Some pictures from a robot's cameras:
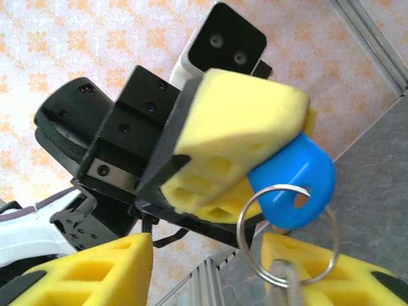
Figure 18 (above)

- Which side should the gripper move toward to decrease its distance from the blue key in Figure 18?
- right
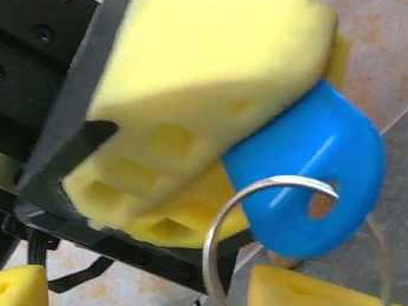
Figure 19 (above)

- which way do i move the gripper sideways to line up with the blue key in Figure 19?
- right
